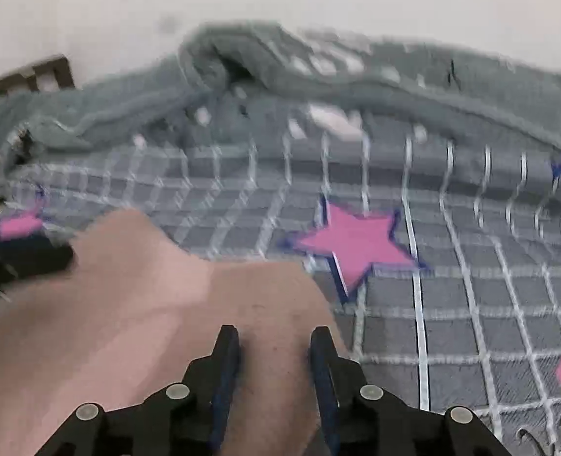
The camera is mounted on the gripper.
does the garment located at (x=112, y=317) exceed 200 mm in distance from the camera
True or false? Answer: False.
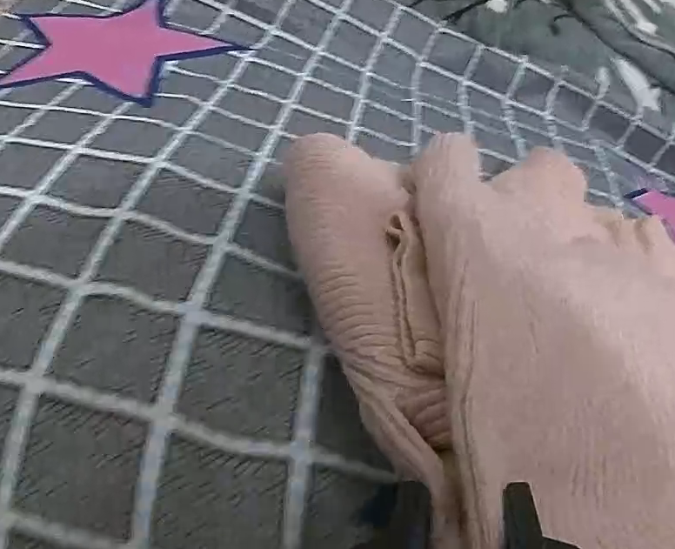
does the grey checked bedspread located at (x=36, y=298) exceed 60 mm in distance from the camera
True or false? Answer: True.
